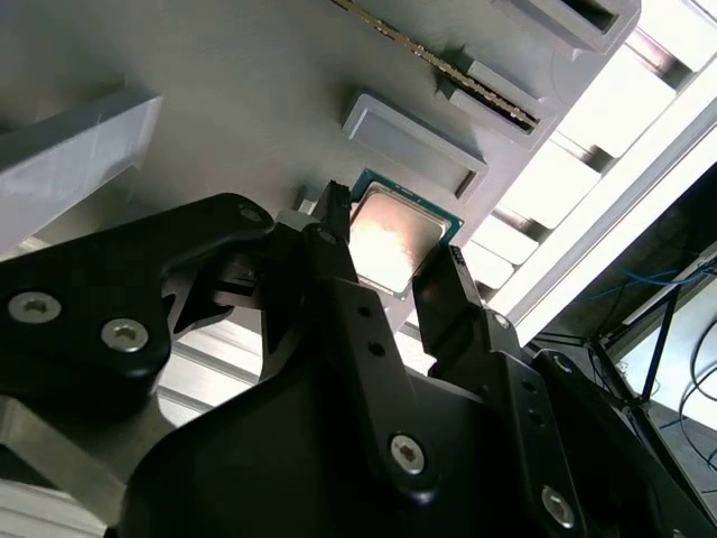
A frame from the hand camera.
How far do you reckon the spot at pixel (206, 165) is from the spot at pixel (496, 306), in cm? 15.6
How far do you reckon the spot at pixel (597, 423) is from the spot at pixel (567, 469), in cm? 2.5
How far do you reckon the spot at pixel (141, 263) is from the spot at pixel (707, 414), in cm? 170.6
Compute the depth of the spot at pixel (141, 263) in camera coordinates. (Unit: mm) 79
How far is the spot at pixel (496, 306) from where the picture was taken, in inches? 9.1
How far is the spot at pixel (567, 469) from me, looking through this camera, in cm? 7.5
